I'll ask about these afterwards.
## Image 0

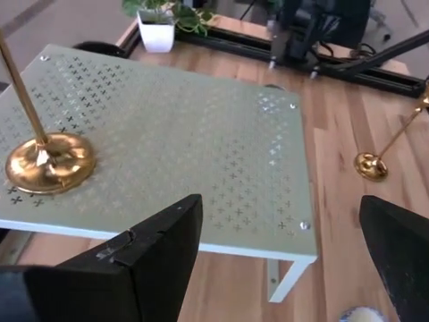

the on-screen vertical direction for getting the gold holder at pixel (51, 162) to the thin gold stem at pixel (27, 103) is up
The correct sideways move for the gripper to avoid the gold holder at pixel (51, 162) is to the right.
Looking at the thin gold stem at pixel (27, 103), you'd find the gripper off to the right in this shot.
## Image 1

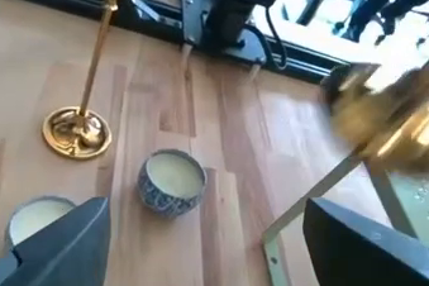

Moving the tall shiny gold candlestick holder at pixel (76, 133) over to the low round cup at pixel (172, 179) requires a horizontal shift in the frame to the right.
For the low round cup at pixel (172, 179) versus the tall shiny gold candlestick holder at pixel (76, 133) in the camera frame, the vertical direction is down.
